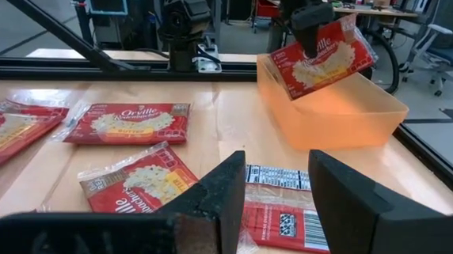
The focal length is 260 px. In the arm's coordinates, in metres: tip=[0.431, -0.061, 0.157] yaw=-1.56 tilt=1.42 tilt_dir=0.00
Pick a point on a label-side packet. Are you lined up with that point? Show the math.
Label-side packet: at (279, 219)
Going straight down, the gripper lands: below the picture
Gap right in the picture ≈ 0.030 m
Gap up in the picture ≈ 0.093 m
Picture right, in the arm's axes = (cos(yaw), sin(yaw)) = (cos(-1.56), sin(-1.56)) = (0.011, -1.000)
Picture up, in the arm's axes = (-sin(yaw), cos(yaw)) = (1.000, 0.011)
Move = gap right · picture right + gap up · picture up = 0.030 · (0.011, -1.000) + 0.093 · (1.000, 0.011) = (0.093, -0.029) m
Target = tip + move = (0.431, -0.061) + (0.093, -0.029) = (0.524, -0.090) m
Length of the move = √(0.093² + (-0.029)²) = 0.097 m
Lined up (within 0.02 m)? 0.097 ≥ 0.02, so no
